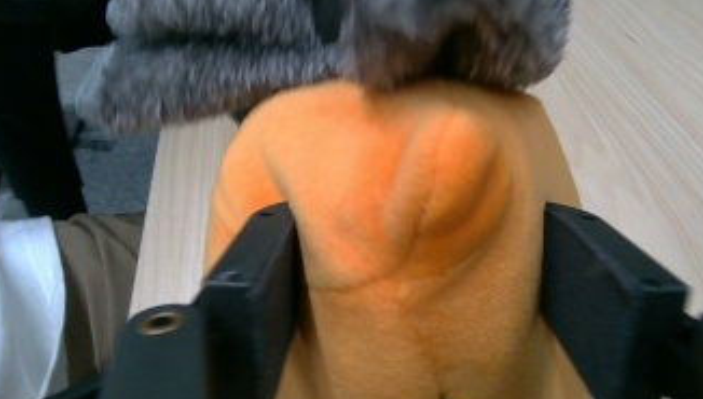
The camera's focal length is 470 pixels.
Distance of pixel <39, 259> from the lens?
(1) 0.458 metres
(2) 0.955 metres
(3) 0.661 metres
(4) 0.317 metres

(4) 0.317 metres

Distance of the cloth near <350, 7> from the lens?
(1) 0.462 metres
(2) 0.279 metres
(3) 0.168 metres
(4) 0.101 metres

(4) 0.101 metres

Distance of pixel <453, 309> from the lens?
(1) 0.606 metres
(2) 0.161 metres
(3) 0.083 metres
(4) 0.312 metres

(3) 0.083 metres

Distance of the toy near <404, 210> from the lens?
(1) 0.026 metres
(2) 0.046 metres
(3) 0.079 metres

(3) 0.079 metres

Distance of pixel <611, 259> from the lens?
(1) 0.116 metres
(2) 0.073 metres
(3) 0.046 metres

(2) 0.073 metres

